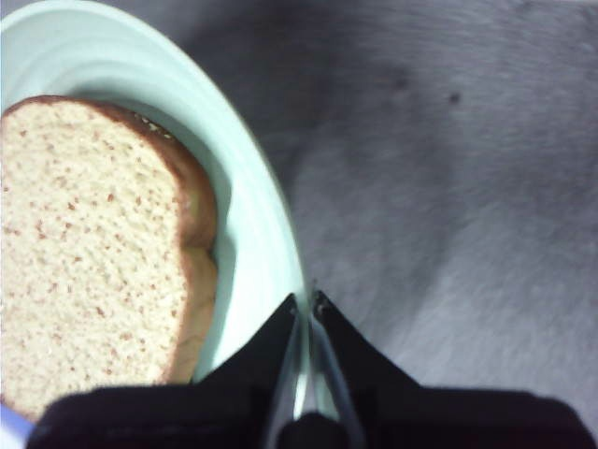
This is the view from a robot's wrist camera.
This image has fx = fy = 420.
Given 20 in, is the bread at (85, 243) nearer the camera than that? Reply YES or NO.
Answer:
YES.
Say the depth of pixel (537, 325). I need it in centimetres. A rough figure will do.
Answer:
17
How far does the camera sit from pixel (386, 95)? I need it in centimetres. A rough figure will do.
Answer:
19
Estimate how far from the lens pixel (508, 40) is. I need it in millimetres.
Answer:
168
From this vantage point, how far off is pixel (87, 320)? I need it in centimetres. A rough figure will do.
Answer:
17
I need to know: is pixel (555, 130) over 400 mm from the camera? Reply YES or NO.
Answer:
NO.
